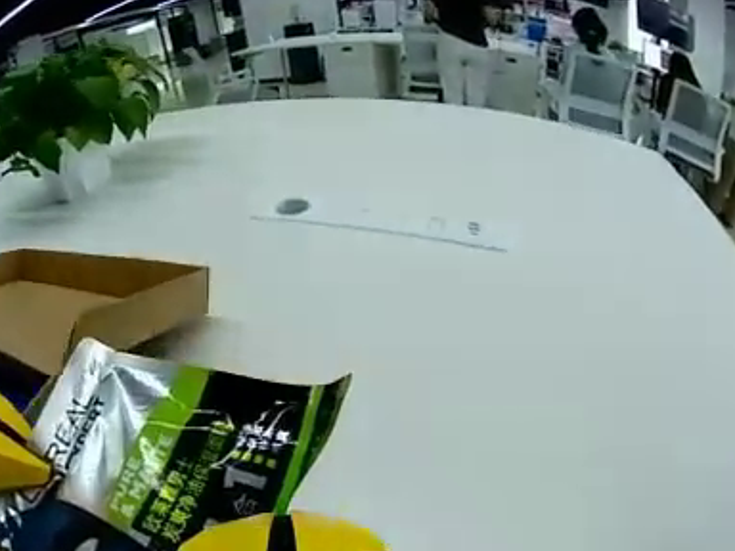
| depth to the small round disc at <293, 207> | 476mm |
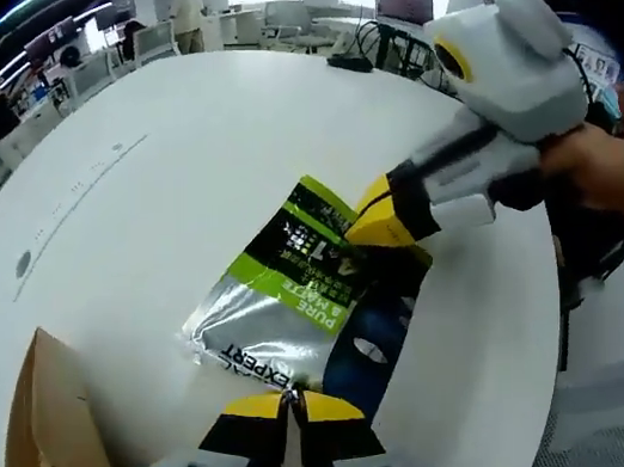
| depth to the silver-green pouch at <289, 300> | 144mm |
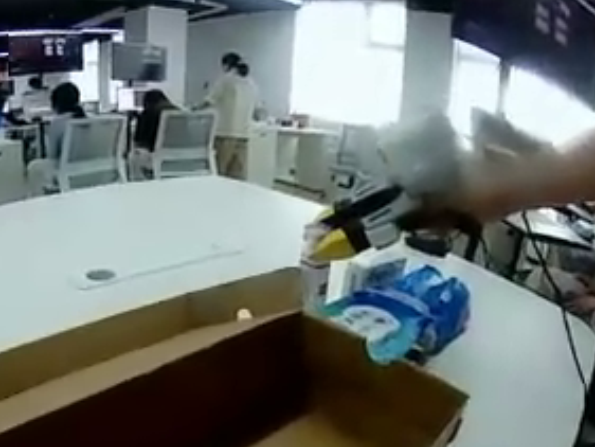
| depth to the blue printed soft packet at <399, 310> | 505mm |
